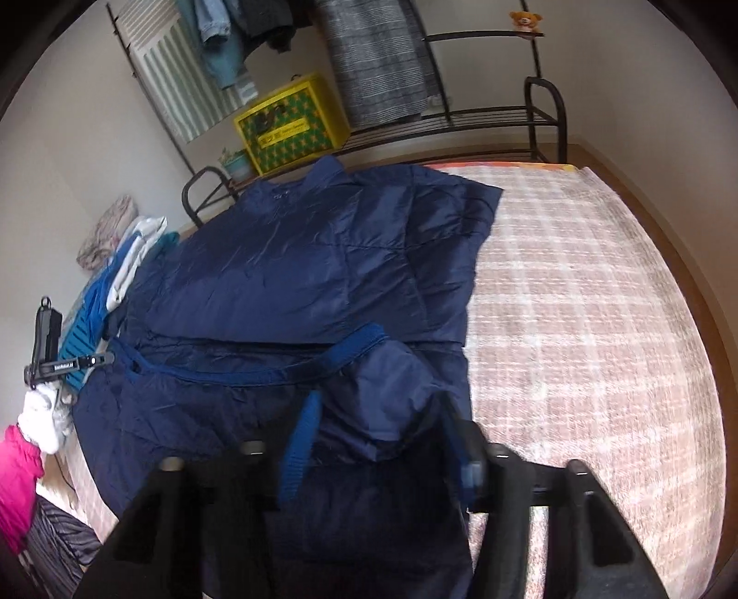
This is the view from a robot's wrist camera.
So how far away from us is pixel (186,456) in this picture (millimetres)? From where the picture was taken, pixel (186,456) is about 165 millimetres away.
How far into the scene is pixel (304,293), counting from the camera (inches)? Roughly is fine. Pixel (304,293) has a depth from the camera of 9 inches.
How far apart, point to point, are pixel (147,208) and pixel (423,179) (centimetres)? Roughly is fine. As the crow flies, pixel (147,208) to pixel (423,179) is 231 centimetres.
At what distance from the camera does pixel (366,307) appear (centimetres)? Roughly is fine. In camera coordinates, pixel (366,307) has a depth of 20 centimetres.
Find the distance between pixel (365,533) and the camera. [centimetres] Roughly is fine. Pixel (365,533) appears at a camera distance of 11 centimetres.
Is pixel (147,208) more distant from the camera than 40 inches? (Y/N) Y.
